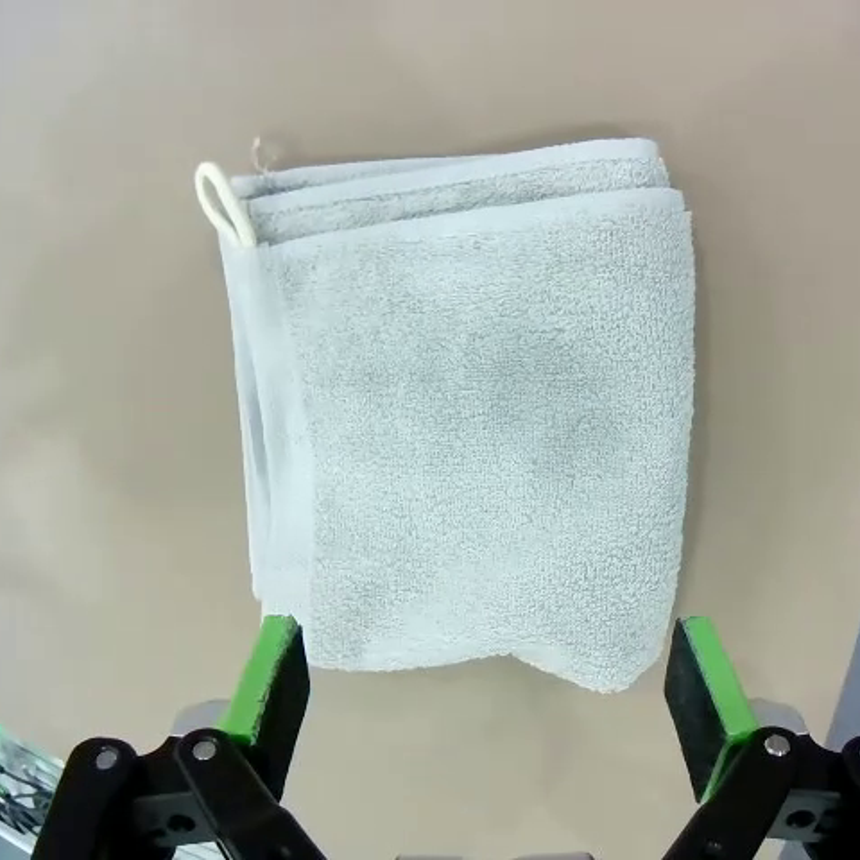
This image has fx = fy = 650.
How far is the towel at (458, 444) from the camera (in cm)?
22.7
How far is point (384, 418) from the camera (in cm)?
22.4
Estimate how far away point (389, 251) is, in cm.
21.4
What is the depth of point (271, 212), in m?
0.223
